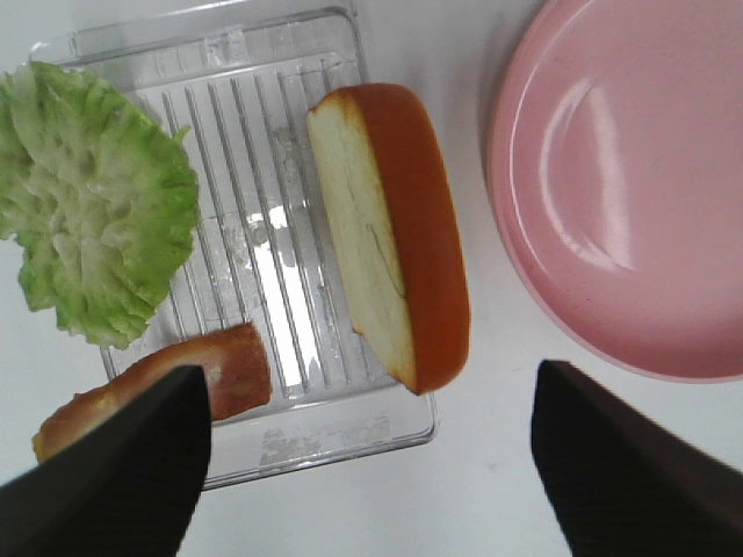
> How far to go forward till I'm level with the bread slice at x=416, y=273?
Close to 36 millimetres.
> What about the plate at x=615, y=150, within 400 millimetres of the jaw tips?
yes
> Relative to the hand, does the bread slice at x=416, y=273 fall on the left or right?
I'd say right.
